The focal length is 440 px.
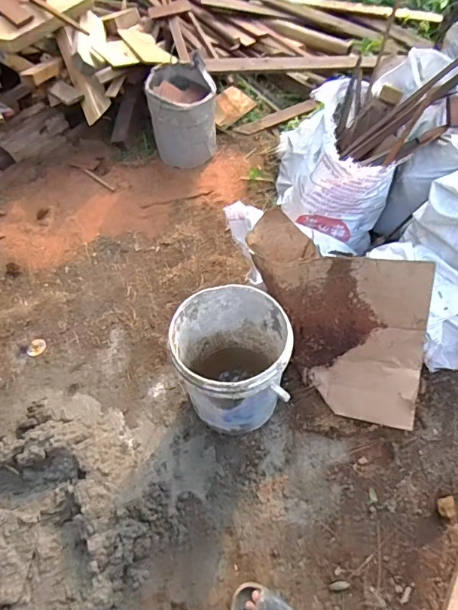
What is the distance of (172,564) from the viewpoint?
1.08 metres

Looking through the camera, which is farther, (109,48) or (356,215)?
(109,48)

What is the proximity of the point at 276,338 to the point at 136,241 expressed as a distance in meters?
0.71

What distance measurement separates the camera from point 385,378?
1214mm

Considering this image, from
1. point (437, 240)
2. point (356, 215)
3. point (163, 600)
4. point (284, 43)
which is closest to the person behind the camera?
point (163, 600)

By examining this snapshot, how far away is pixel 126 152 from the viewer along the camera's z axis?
1.83 meters

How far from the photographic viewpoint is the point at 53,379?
1360mm

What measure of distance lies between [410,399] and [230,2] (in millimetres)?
1781

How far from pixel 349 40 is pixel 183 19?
71.5cm

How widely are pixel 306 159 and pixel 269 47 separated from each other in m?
0.85

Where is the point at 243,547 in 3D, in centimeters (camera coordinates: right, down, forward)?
(3.7, 60.7, 110.5)

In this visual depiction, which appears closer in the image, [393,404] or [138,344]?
[393,404]

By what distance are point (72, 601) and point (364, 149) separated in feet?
4.73

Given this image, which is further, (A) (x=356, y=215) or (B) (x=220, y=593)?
(A) (x=356, y=215)

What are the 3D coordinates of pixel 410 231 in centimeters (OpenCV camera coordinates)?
(52.1, -21.0, 126.5)

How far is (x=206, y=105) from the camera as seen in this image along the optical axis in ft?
5.27

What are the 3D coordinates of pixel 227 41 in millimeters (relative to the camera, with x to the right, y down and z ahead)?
(-8, -1136, 1901)

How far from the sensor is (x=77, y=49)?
1.65 meters

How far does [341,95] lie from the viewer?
4.329ft

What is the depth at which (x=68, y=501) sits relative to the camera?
1.13m

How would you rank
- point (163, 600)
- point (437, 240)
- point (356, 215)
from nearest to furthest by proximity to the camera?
point (163, 600), point (437, 240), point (356, 215)

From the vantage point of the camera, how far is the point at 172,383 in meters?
1.34

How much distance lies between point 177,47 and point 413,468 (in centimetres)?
170.5
